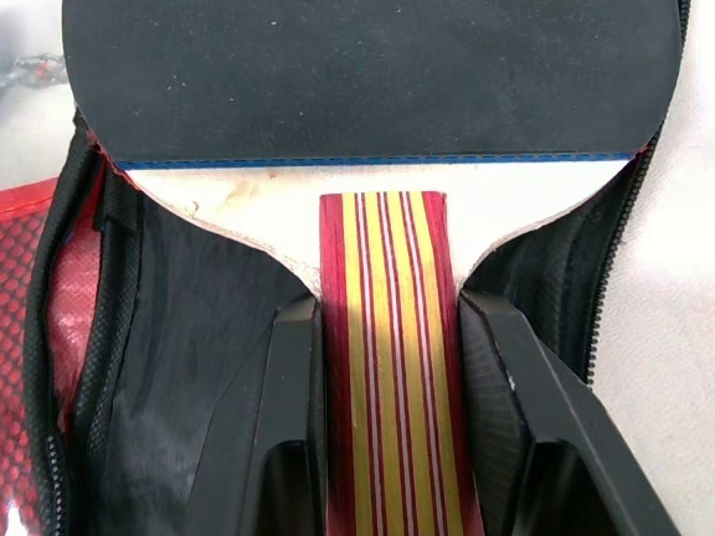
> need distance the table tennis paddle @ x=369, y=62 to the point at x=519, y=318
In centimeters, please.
7 cm.
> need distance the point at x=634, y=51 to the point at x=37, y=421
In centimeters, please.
16 cm.
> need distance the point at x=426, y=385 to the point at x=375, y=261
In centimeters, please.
2 cm.
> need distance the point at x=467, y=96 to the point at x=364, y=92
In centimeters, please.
2 cm.
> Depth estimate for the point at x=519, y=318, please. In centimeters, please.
8 cm.
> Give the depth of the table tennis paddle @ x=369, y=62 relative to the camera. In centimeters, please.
11 cm.
